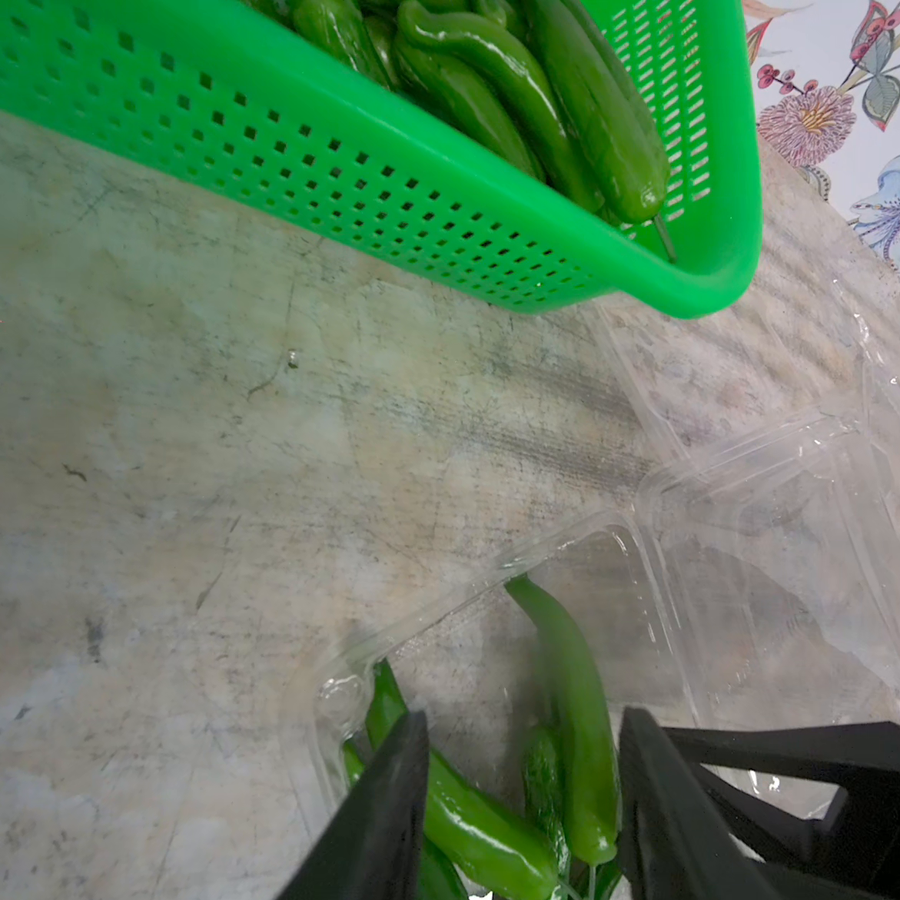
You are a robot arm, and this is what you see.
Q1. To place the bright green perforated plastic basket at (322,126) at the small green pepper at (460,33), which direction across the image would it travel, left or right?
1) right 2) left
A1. 1) right

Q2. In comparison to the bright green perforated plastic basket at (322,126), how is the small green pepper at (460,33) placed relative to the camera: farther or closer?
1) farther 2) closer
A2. 1) farther

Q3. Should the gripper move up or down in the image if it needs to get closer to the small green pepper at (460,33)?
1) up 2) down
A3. 1) up

